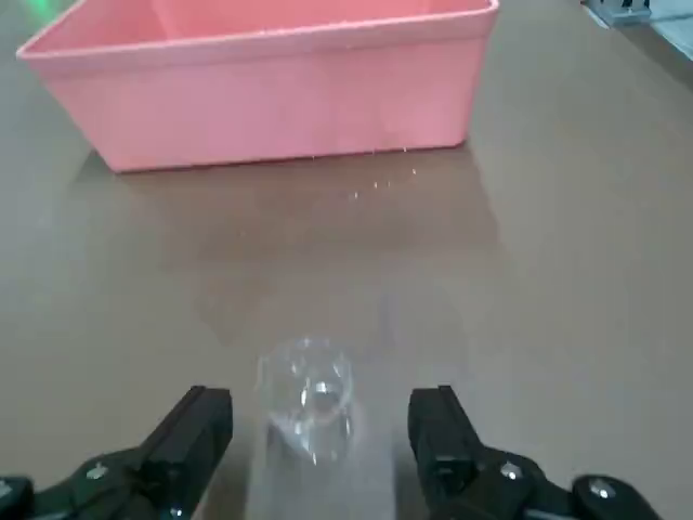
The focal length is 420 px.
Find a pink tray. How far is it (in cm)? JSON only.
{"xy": [167, 81], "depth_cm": 28.7}
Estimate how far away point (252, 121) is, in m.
0.315
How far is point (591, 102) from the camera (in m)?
0.364
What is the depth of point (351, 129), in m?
0.321
